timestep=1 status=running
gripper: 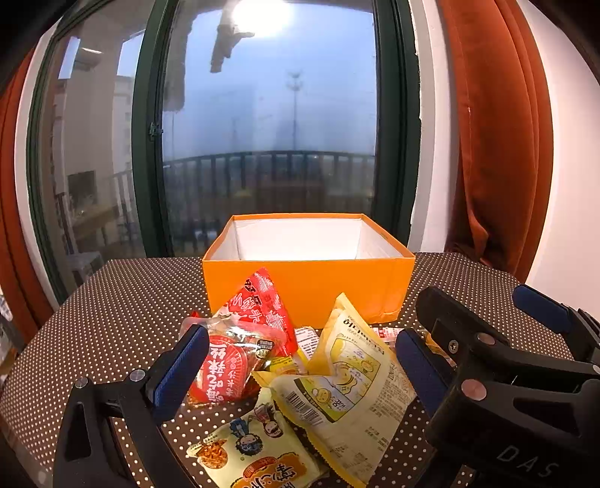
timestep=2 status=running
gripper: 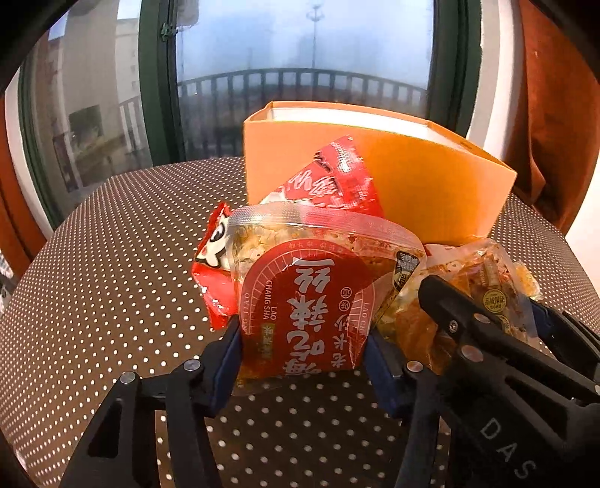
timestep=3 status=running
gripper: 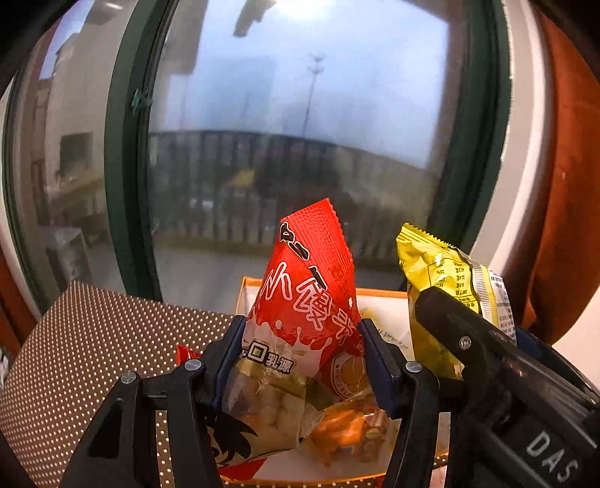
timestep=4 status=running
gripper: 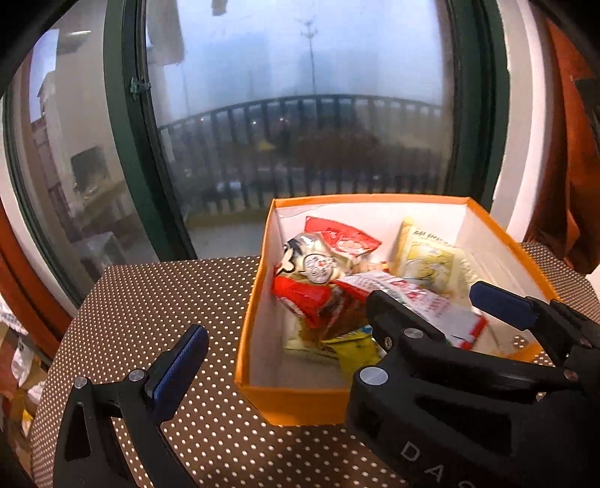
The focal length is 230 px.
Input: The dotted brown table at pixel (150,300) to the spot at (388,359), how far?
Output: 0.378 meters
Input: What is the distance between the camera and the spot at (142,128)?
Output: 0.351 meters
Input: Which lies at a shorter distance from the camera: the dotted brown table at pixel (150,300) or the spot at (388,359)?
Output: the spot at (388,359)
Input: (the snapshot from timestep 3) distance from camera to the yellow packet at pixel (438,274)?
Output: 0.113 meters
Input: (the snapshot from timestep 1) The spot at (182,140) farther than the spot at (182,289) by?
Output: 0.183 meters
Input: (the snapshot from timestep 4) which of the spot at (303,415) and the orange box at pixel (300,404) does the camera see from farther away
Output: the spot at (303,415)
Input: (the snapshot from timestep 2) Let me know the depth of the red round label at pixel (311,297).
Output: 0.099 meters
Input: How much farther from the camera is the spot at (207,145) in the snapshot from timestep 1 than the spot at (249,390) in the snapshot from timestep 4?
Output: 0.496 meters
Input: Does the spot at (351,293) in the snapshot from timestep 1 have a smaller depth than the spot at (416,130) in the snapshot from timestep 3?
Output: yes
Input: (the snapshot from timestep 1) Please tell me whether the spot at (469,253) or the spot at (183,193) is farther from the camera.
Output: the spot at (183,193)
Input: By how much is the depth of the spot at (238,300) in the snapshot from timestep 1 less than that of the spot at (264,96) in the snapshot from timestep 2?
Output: 0.248 meters
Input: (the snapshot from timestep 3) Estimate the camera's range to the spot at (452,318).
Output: 0.083 meters
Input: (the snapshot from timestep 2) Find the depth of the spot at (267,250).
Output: 0.099 meters
